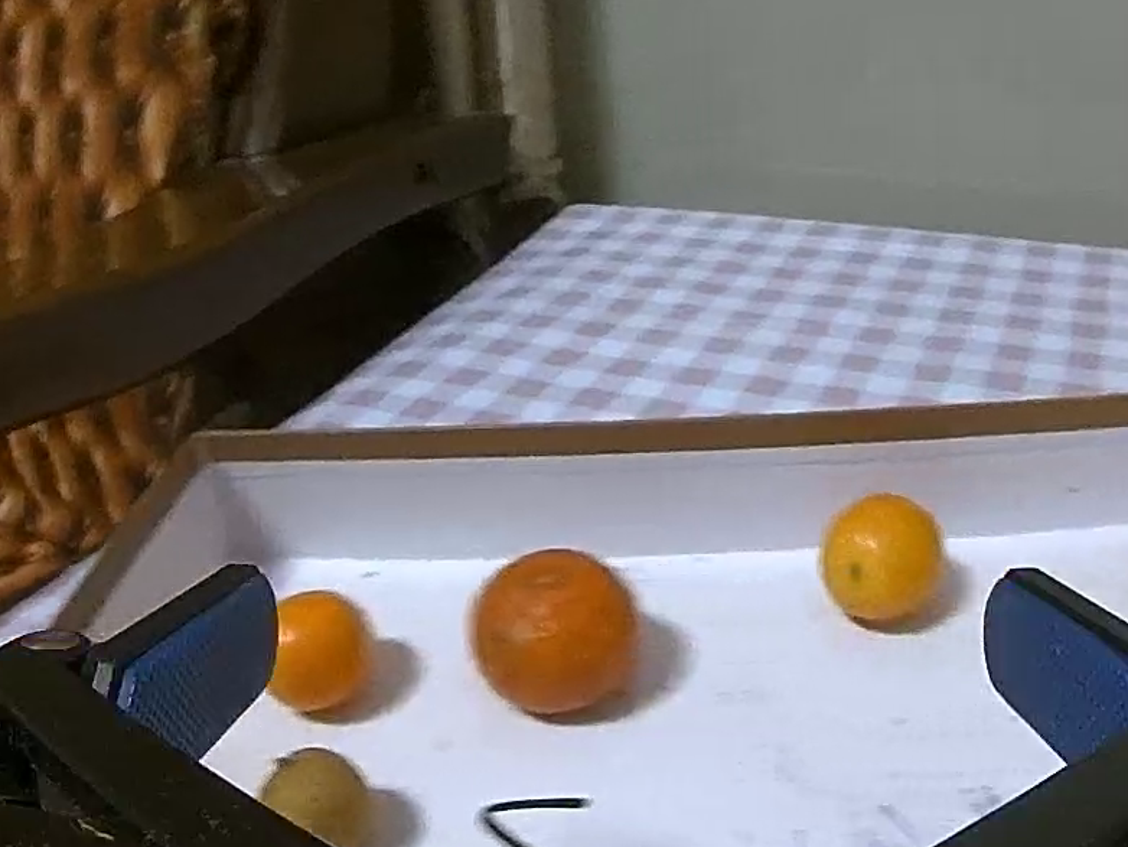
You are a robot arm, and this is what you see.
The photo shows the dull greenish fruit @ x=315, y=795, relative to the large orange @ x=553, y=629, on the left.
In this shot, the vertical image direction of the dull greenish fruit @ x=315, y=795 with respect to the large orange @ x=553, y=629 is down.
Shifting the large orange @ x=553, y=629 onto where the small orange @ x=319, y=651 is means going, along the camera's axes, 2 in to the left, 0 in down and 0 in forward.
